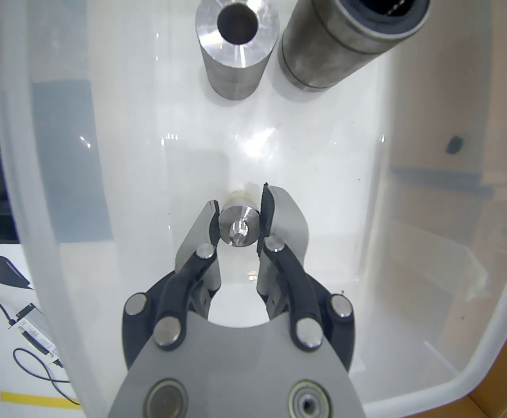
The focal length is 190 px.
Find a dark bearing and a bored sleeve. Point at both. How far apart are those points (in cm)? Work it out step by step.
Dark bearing: pixel (348, 40), depth ≈ 7.3 cm
Bored sleeve: pixel (237, 46), depth ≈ 8.2 cm
Gap in the image plane ≈ 4.7 cm
Depth gap = 8.2 − 7.3 = 0.9 cm
Distance = √(gap in the image plane² + depth gap²) = √(4.7² + 0.9²) = 4.8 cm
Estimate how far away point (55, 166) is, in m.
0.135
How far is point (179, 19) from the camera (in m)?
0.119
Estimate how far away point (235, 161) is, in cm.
14.4
